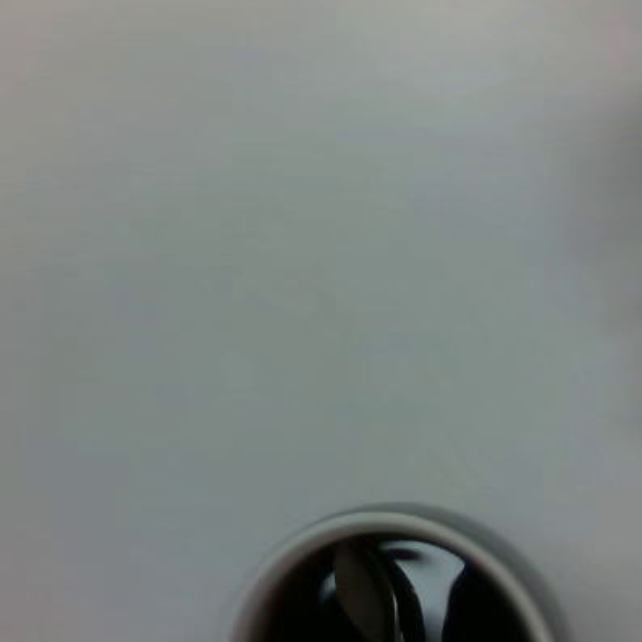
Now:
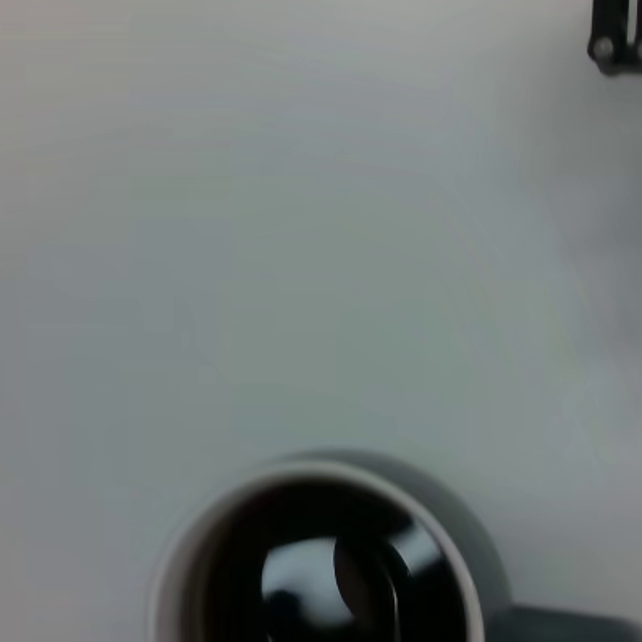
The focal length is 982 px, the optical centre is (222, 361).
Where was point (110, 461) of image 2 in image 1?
[173, 502]
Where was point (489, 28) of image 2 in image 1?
[564, 90]
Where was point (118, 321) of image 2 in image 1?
[186, 362]
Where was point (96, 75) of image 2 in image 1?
[172, 123]
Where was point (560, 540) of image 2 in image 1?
[632, 601]
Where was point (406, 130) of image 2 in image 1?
[480, 186]
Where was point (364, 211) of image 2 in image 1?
[436, 263]
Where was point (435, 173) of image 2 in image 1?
[509, 229]
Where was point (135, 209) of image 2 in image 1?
[206, 254]
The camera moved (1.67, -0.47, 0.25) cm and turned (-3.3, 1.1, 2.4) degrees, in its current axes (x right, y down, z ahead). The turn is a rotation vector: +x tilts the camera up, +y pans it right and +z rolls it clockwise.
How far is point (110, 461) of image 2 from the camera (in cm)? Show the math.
In image 1: (173, 502)
Lens distortion: small
Corrected for the turn = (173, 502) rotated by (3.3, -1.1, -2.4) degrees = (159, 447)
Disparity in x = 159 - 110 = 49 px
Pixels from centre = 159 - 222 = -63 px
Depth = (focal length × move right - pixels from centre × move ahead) / disparity = (982 × 1.67 - (-63) × 0.25) / 49 = (1639.94 - (-15.75)) / 49 = 1655.69 / 49 = 33.8 cm
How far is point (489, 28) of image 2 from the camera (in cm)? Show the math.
In image 1: (564, 90)
Lens distortion: small
Corrected for the turn = (564, 90) rotated by (3.3, -1.1, -2.4) degrees = (536, 16)
Disparity in x = 536 - 489 = 47 px
Pixels from centre = 536 - 222 = 314 px
Depth = (focal length × move right - pixels from centre × move ahead) / disparity = (982 × 1.67 - 314 × 0.25) / 47 = (1639.94 - 78.5) / 47 = 1561.44 / 47 = 33.2 cm
